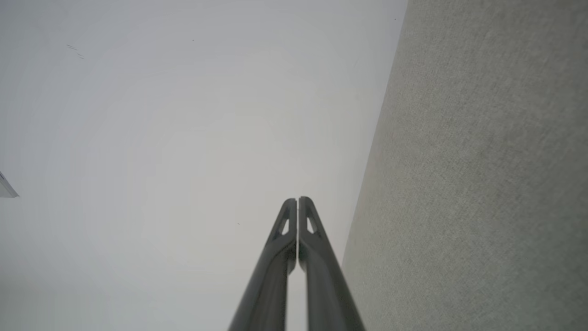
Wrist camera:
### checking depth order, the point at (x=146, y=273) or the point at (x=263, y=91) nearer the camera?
The point at (x=263, y=91)

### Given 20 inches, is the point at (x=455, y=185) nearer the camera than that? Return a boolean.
True

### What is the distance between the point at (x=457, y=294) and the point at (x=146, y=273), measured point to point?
35 inches

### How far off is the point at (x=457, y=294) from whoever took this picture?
7 inches

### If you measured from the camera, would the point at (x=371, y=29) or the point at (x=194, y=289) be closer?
The point at (x=371, y=29)

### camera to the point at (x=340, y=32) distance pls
19 inches

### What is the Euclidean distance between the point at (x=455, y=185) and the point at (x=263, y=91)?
17 inches

